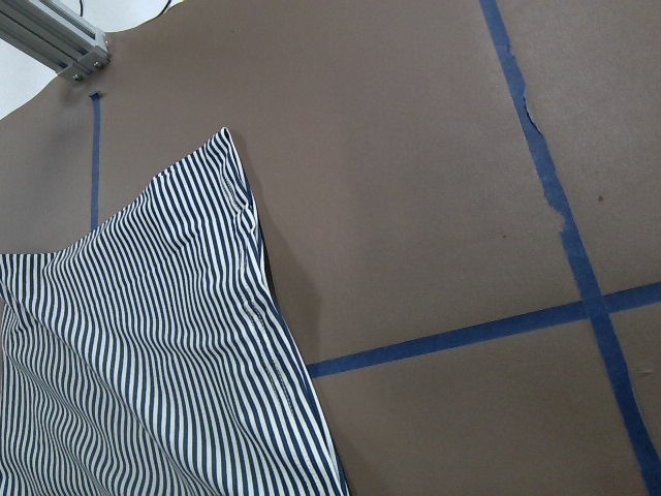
| the spot at pixel (286, 455) distance to camera | 31 centimetres |
| depth to the spot at pixel (501, 346) | 27 centimetres |
| distance from camera to the spot at pixel (340, 148) | 36 centimetres |
| the spot at pixel (80, 473) camera distance | 39 centimetres |
